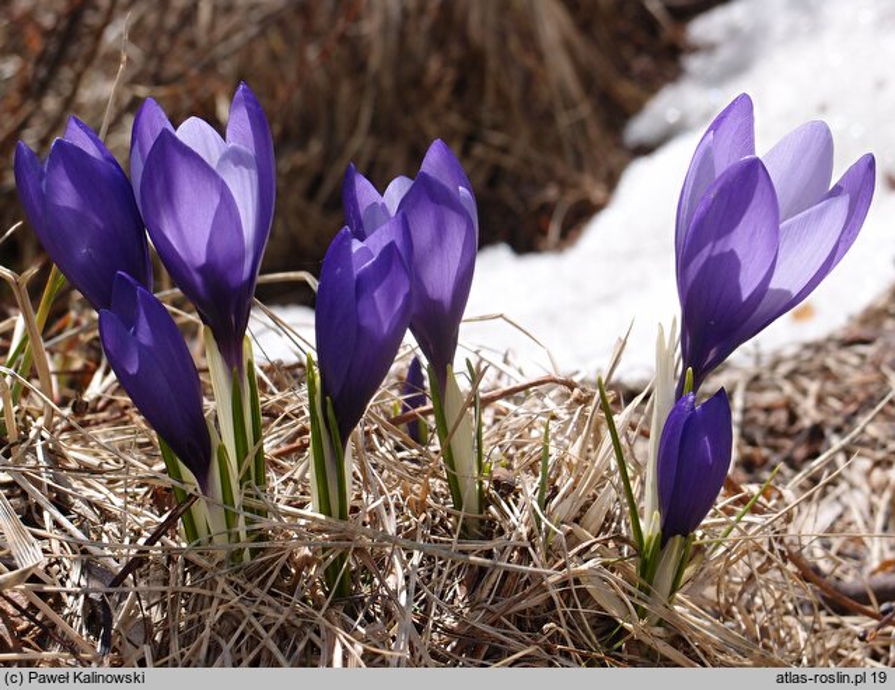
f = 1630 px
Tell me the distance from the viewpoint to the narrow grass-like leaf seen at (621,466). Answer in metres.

0.322 m

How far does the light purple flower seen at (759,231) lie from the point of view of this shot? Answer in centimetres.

30.3 cm

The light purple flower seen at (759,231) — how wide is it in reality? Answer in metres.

0.032 m

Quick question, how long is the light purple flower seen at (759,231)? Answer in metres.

0.056 m

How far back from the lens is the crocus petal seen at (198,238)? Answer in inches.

11.8 in

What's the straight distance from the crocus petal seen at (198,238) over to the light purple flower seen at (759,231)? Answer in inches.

4.1 in

